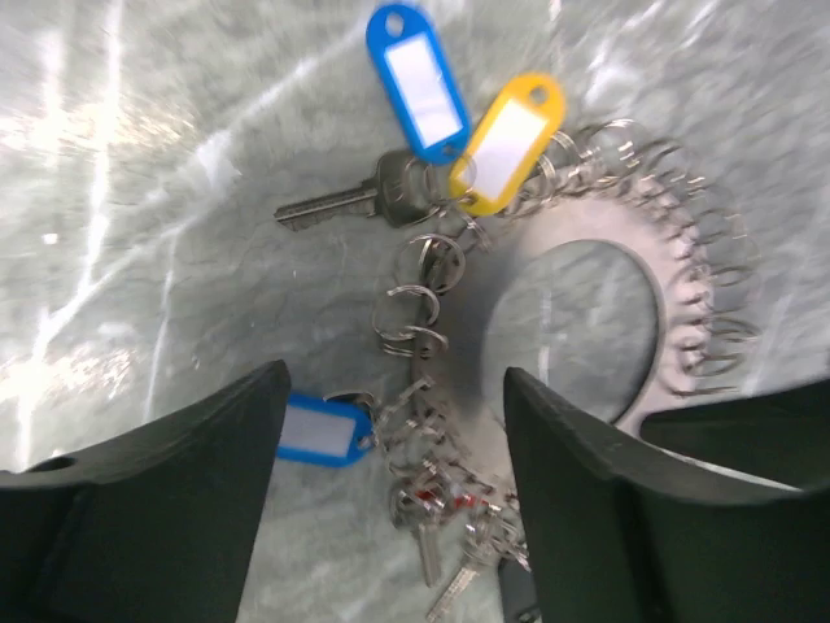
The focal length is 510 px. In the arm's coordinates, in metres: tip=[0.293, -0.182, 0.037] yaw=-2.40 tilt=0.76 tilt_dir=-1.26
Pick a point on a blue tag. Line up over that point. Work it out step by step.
Blue tag: pixel (405, 48)
Spot straight below the gripper: (368, 352)
Error right in the picture ≈ 0.010 m
Error up in the picture ≈ 0.095 m
Picture right, in the arm's axes = (cos(yaw), sin(yaw)) = (cos(-2.40), sin(-2.40)) = (-0.737, -0.675)
Picture up, in the arm's axes = (-sin(yaw), cos(yaw)) = (0.675, -0.737)
Move = error right · picture right + error up · picture up = 0.010 · (-0.737, -0.675) + 0.095 · (0.675, -0.737) = (0.057, -0.077) m
New position = tip + move = (0.293, -0.182) + (0.057, -0.077) = (0.350, -0.259) m
Distance to move = √(0.057² + (-0.077)²) = 0.096 m
Already lined up (within 0.02 m)? 0.096 ≥ 0.02, so no
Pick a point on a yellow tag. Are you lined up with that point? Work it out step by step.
Yellow tag: pixel (514, 133)
Spot straight below the gripper: (368, 352)
Error right in the picture ≈ 0.046 m
Error up in the picture ≈ 0.073 m
Picture right, in the arm's axes = (cos(yaw), sin(yaw)) = (cos(-2.40), sin(-2.40)) = (-0.737, -0.675)
Picture up, in the arm's axes = (-sin(yaw), cos(yaw)) = (0.675, -0.737)
Move = error right · picture right + error up · picture up = 0.046 · (-0.737, -0.675) + 0.073 · (0.675, -0.737) = (0.015, -0.085) m
New position = tip + move = (0.293, -0.182) + (0.015, -0.085) = (0.308, -0.267) m
Distance to move = √(0.015² + (-0.085)²) = 0.086 m
Lined up (within 0.02 m)? 0.086 ≥ 0.02, so no
